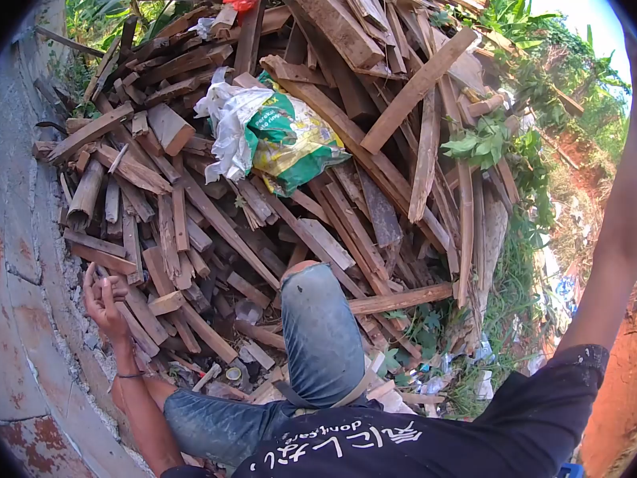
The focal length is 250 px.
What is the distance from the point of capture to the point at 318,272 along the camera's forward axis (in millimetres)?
384

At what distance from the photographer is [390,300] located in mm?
876

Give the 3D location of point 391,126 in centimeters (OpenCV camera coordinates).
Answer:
(21.4, -33.4, 64.6)

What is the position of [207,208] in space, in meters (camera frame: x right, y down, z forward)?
(-0.418, -0.117, 0.852)

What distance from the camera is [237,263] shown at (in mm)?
1151

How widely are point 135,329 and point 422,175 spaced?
109.5cm

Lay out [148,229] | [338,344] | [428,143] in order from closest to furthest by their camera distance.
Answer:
[338,344], [428,143], [148,229]

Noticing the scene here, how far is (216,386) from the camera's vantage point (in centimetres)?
71.7

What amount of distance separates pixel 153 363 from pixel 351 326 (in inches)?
32.21

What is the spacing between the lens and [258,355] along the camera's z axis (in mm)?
1089

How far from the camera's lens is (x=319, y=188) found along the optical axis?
2.887 ft

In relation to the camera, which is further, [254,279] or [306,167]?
[254,279]

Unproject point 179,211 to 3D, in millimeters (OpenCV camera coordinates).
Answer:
(-502, -101, 781)

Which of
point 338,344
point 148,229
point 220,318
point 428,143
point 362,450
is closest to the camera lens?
point 362,450

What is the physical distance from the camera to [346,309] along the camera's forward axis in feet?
1.316

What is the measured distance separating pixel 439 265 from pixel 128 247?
159.7cm

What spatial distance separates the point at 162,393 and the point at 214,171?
0.584 metres

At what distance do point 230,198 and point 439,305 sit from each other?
1175 millimetres

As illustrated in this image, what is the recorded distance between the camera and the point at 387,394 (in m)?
0.727

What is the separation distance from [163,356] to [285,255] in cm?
80.8

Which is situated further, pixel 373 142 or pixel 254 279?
pixel 254 279

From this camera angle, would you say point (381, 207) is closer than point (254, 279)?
Yes

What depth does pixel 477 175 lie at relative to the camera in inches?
37.80
